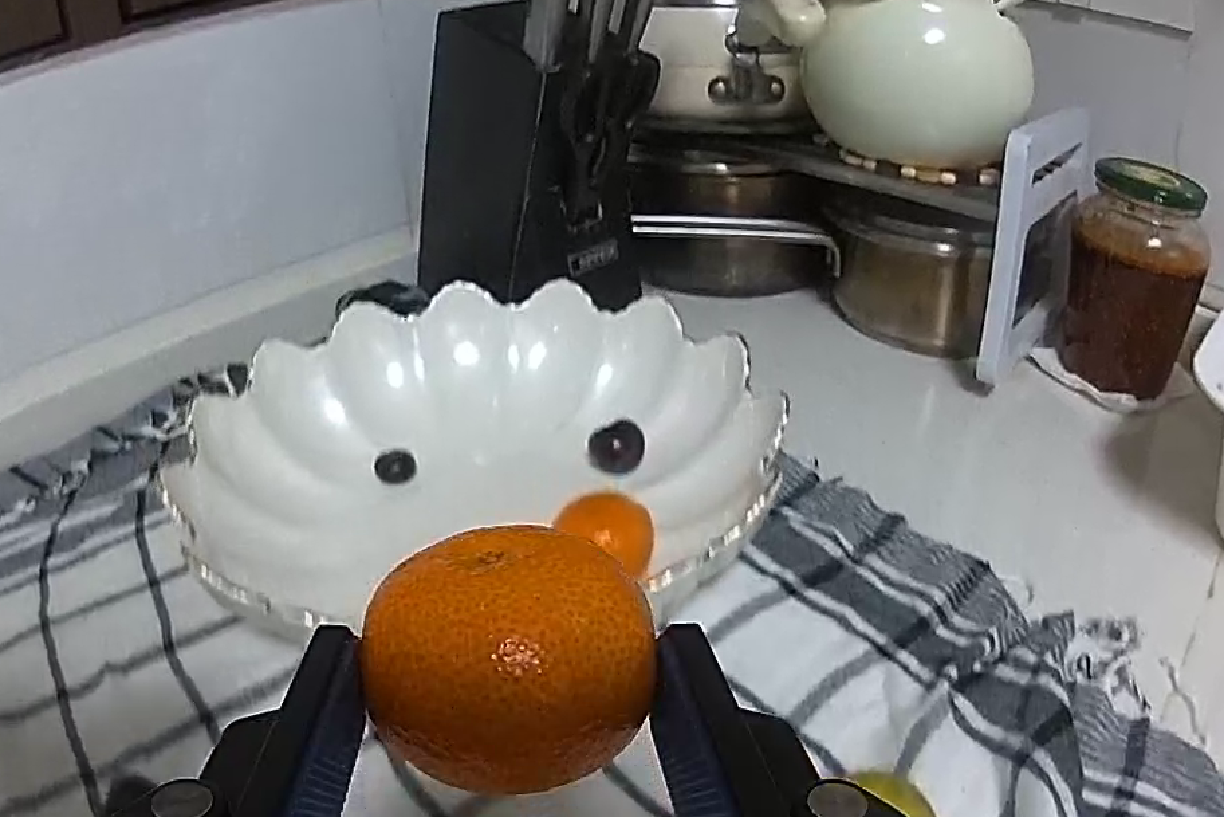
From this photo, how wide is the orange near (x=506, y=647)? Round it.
Roughly 0.04 m
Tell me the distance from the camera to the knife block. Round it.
Roughly 0.51 m
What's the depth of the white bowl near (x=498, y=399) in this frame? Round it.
Roughly 0.47 m
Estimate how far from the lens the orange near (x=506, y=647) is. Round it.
Roughly 0.11 m
